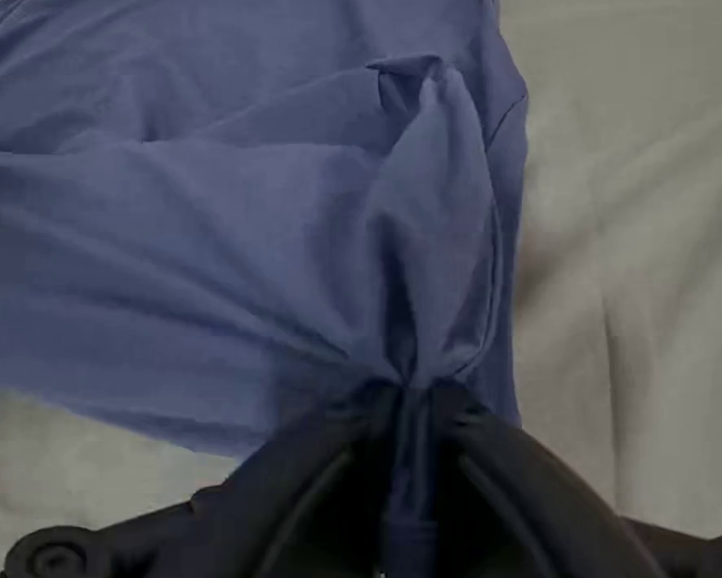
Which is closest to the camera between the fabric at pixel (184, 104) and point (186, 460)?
Point (186, 460)
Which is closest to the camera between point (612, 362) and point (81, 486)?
Point (612, 362)
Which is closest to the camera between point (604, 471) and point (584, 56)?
Point (604, 471)
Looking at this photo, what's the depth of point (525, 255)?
16.1 cm
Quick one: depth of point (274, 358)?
16.2 cm
